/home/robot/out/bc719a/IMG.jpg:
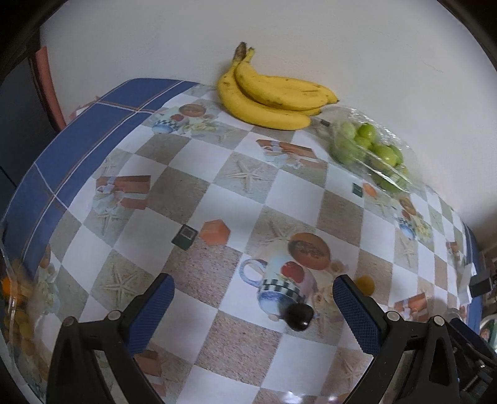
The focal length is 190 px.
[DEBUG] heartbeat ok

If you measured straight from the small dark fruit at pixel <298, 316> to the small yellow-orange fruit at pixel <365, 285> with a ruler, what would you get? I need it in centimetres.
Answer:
8.6
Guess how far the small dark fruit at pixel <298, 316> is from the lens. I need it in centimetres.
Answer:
15.2
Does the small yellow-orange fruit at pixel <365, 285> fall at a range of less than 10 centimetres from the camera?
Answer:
No
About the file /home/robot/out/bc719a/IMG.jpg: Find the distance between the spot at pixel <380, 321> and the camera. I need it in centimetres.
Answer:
6.0
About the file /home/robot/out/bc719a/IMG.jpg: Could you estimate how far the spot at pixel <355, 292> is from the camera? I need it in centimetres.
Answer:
8.5
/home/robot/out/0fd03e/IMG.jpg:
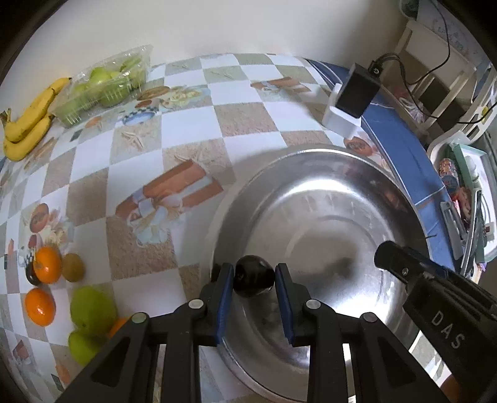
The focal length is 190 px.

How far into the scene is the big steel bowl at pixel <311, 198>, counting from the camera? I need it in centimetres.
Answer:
17.8
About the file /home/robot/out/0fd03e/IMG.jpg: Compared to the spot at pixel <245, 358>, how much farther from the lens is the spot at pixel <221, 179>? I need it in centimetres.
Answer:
7.2
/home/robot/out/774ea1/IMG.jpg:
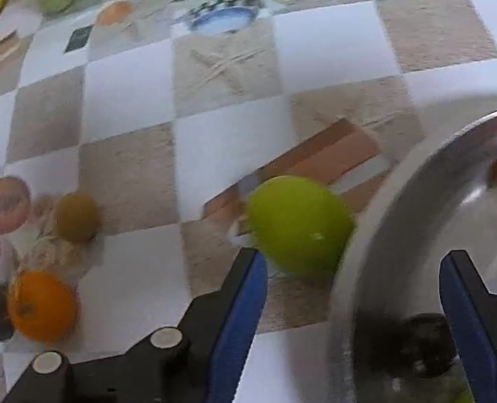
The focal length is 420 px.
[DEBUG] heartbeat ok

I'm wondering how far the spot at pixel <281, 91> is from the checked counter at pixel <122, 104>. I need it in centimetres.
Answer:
10.2
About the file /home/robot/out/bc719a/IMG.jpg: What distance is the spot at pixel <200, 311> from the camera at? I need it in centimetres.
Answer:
16.0
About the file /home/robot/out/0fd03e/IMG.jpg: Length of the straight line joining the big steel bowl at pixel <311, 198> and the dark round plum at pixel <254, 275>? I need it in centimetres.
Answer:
9.9
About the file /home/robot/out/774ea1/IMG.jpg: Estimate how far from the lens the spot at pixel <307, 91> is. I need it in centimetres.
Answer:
22.7
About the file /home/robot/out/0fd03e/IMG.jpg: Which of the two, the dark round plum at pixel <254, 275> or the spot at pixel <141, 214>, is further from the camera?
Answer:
spot at pixel <141, 214>
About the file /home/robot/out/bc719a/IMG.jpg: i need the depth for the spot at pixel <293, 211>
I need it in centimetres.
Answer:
22.3
